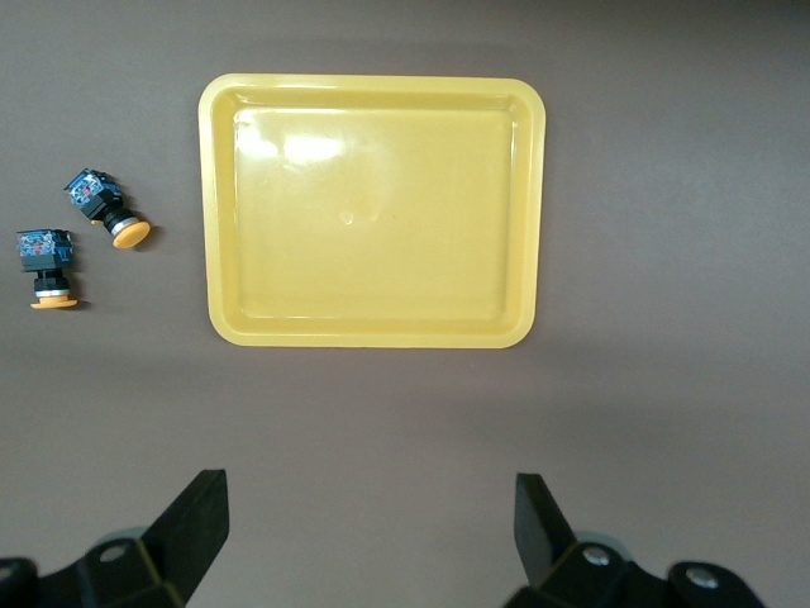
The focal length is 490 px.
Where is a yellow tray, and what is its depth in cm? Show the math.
Location: (375, 210)
Edge pixels: (204, 209), (539, 214)
Apparent size = √((539 − 204)² + (214 − 209)²) = 335 px
Real size ≈ 33.6 cm
Distance = focal length × real size ÷ apparent size = 490 × 33.6 ÷ 335 = 49.1 cm
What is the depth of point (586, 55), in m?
0.49
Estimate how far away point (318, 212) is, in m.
0.51
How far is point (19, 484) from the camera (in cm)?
55.6
